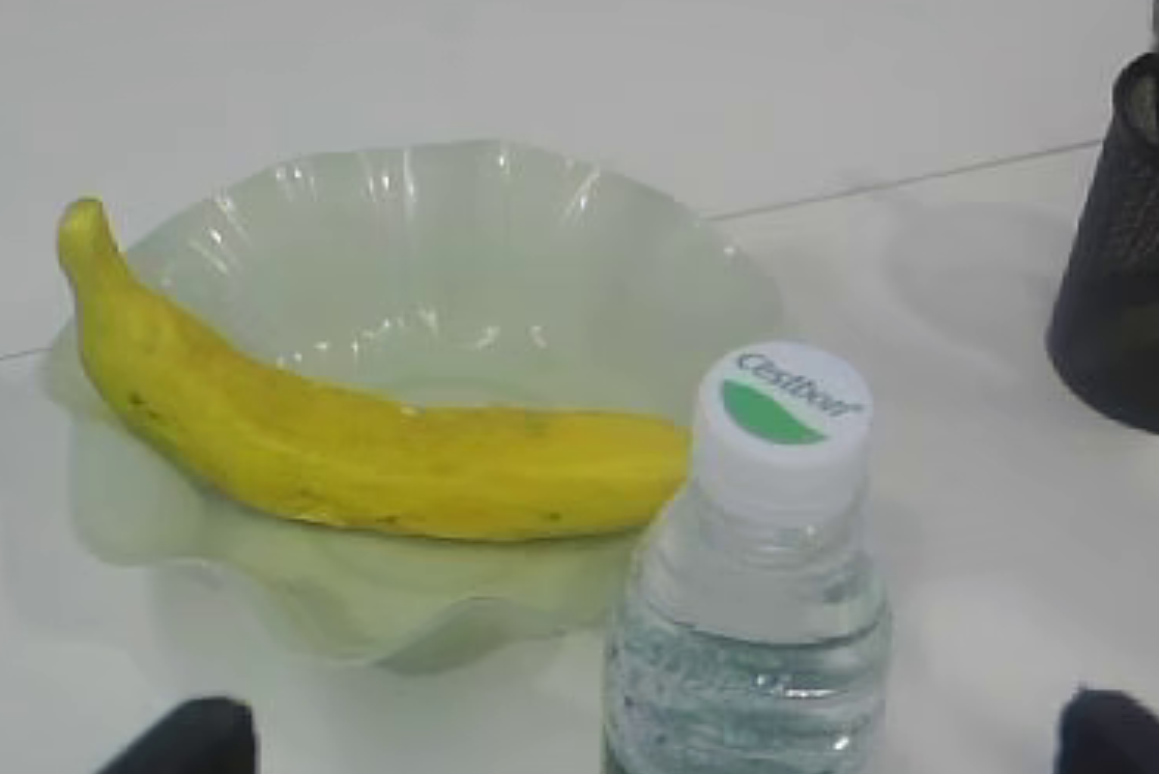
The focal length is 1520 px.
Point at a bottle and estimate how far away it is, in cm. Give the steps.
Location: (744, 654)
Edges: (606, 656), (884, 681)
Apparent size = √((884 - 606)² + (681 - 656)²) = 279 px
True size ≈ 5.7 cm
Depth = focal length · true size / apparent size = 1520 · 5.7 / 279 = 31.1 cm
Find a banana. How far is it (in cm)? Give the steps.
Location: (302, 449)
Edges: (80, 316), (621, 528)
Apparent size = √((621 - 80)² + (528 - 316)²) = 581 px
True size ≈ 16.7 cm
Depth = focal length · true size / apparent size = 1520 · 16.7 / 581 = 43.7 cm
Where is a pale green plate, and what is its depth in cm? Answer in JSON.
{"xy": [483, 271], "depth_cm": 53.4}
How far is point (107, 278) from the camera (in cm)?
42.7
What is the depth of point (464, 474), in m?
0.452
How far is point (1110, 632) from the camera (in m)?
0.460
